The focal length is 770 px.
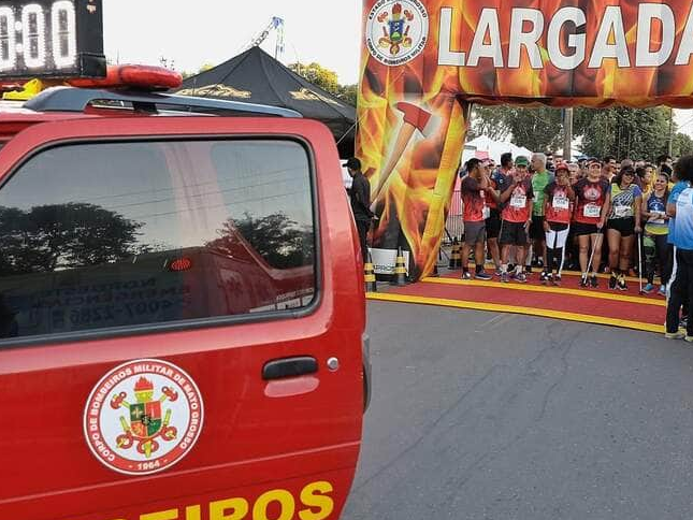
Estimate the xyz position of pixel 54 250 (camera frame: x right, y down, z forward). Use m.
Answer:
(-0.86, -0.03, 2.26)

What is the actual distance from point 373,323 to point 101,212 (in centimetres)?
599

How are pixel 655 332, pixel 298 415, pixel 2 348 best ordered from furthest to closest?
1. pixel 655 332
2. pixel 298 415
3. pixel 2 348

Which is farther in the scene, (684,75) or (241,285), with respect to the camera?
(684,75)

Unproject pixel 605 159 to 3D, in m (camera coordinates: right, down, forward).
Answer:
(4.31, -1.67, 12.75)

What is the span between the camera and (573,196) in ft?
37.0

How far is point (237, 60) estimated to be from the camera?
15.0 metres

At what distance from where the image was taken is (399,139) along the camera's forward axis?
10780 millimetres

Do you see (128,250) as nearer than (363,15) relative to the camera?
Yes

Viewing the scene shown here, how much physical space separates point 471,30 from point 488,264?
420 cm

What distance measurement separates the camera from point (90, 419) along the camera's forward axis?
2.22 metres

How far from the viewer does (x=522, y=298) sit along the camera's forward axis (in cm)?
988

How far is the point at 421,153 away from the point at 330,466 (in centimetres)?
836

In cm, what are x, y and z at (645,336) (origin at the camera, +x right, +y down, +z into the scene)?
(312, 80, 796)

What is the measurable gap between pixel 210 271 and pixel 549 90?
833 cm

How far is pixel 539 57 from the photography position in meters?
9.96

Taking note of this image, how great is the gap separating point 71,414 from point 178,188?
30.9 inches

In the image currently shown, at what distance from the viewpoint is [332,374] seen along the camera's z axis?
2.67 meters

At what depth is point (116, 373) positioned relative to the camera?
2.25 meters

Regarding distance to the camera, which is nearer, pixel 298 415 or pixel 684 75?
pixel 298 415

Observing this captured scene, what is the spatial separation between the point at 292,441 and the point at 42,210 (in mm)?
1094

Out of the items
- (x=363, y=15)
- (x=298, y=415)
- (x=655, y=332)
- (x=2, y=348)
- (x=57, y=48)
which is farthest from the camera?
(x=363, y=15)

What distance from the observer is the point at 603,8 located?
9595 millimetres
